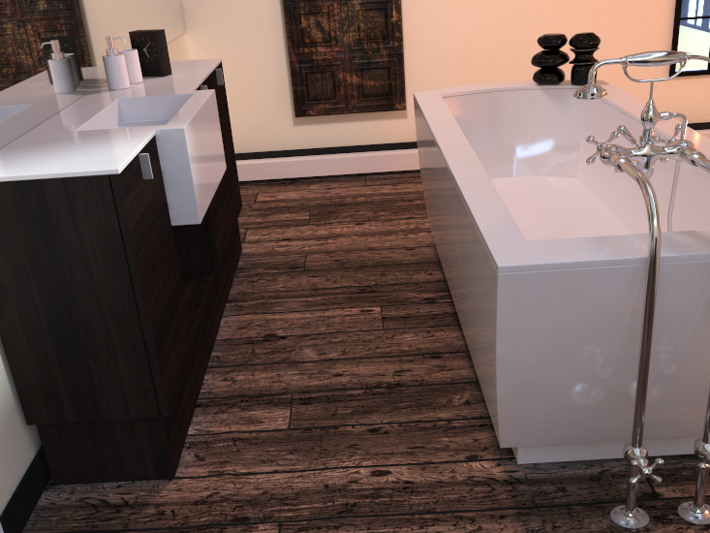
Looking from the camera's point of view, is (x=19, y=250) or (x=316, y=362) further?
(x=316, y=362)

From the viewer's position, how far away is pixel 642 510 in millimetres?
2019

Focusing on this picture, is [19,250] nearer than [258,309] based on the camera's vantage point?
Yes

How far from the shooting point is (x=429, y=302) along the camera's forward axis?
322 cm

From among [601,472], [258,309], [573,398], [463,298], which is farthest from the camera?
[258,309]

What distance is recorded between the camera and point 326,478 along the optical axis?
222 cm

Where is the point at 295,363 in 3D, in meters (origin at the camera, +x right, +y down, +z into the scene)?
(-0.20, 0.32, 2.83)

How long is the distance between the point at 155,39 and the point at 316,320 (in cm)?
117

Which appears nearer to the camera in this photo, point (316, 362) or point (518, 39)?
point (316, 362)

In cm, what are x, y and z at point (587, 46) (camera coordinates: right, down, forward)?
(94, -89, 349)

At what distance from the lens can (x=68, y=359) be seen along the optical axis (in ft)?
6.80

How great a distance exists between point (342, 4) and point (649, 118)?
10.4 ft

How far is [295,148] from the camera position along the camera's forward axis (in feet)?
16.9

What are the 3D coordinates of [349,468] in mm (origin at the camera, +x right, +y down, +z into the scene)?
(-15, 534, 2254)

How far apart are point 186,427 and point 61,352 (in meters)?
0.52

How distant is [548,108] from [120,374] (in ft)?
7.50

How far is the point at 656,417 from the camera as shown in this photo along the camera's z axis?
206cm

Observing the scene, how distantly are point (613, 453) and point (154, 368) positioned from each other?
1.17 meters

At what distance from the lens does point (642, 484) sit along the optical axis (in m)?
2.12

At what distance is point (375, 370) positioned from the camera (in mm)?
2747

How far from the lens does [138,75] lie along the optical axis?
3.06m

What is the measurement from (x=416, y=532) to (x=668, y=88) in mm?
3860

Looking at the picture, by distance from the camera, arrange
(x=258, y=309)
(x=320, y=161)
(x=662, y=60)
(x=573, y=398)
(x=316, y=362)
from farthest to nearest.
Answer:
(x=320, y=161) > (x=258, y=309) > (x=316, y=362) > (x=573, y=398) > (x=662, y=60)
